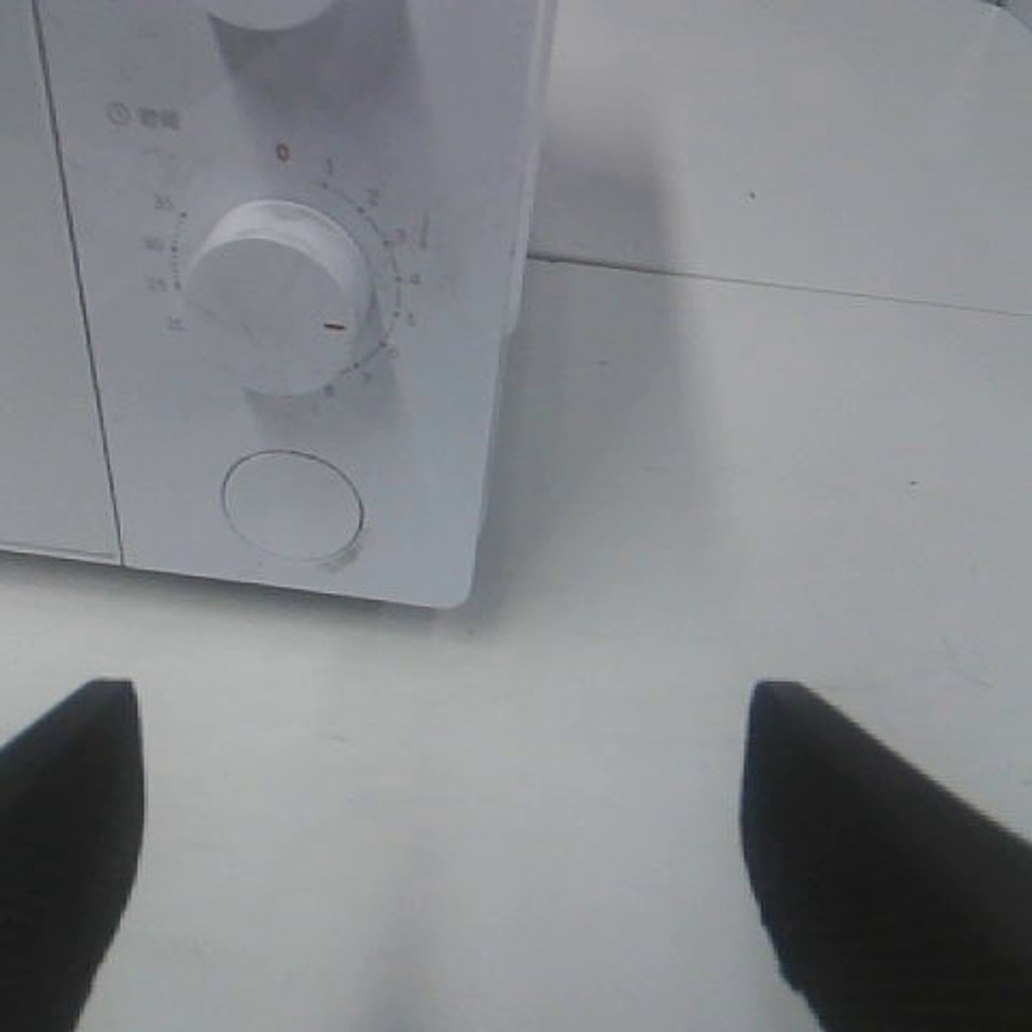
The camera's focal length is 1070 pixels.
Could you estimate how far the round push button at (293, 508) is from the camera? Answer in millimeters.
About 267 mm.

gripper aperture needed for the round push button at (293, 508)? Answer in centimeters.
About 3.5 cm.

